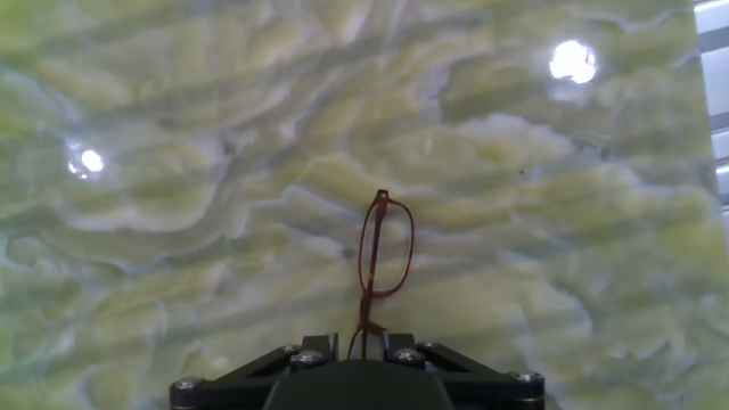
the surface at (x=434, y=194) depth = 0.261 metres.
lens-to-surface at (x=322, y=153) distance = 0.259 metres.
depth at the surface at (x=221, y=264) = 0.272 metres.
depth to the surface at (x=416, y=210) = 0.263 metres.
